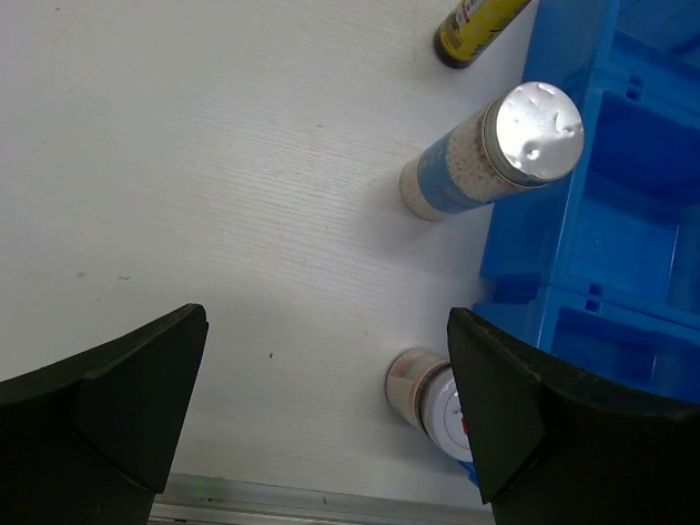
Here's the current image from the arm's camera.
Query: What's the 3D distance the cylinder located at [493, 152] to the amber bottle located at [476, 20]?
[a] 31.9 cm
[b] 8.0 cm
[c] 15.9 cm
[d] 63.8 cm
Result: [c]
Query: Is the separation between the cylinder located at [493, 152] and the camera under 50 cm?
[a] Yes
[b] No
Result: [a]
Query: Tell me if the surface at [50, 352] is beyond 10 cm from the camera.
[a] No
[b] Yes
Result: [b]
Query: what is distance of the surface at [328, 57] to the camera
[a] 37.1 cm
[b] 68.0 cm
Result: [a]
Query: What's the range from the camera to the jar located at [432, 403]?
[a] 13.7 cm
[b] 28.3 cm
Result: [b]
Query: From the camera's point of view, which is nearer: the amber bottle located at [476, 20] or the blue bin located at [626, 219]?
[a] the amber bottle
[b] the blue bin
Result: [a]
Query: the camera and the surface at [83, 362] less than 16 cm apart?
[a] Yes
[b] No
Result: [a]
